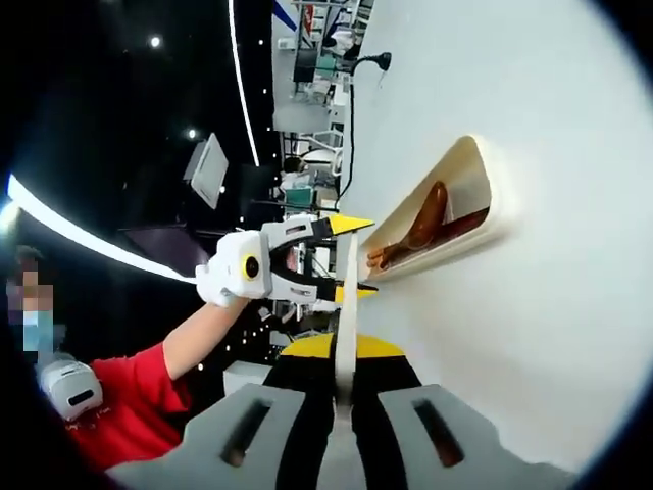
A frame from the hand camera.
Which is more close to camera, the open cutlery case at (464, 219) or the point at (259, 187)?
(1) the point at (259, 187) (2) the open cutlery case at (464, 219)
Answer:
(2)
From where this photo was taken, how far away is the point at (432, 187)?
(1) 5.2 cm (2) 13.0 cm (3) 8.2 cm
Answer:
(2)
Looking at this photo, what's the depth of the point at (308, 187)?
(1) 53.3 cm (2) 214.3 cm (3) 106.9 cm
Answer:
(2)
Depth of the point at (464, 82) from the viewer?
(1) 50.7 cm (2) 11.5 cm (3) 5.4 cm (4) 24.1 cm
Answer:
(2)
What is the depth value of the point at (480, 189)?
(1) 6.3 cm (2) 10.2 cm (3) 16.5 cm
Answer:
(2)
